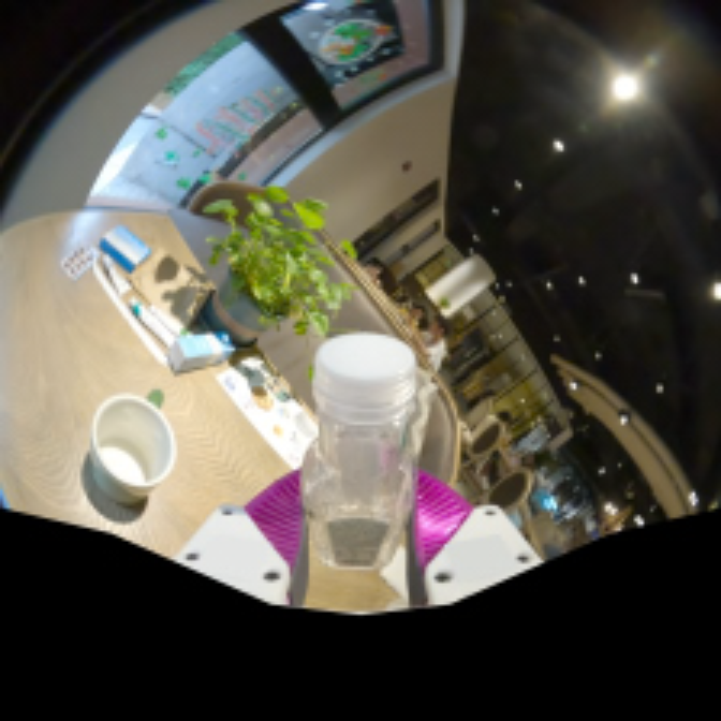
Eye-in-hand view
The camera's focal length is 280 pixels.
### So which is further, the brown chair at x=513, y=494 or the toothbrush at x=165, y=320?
the brown chair

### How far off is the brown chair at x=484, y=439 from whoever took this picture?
2.748 metres

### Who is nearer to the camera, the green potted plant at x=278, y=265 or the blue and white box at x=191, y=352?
the blue and white box

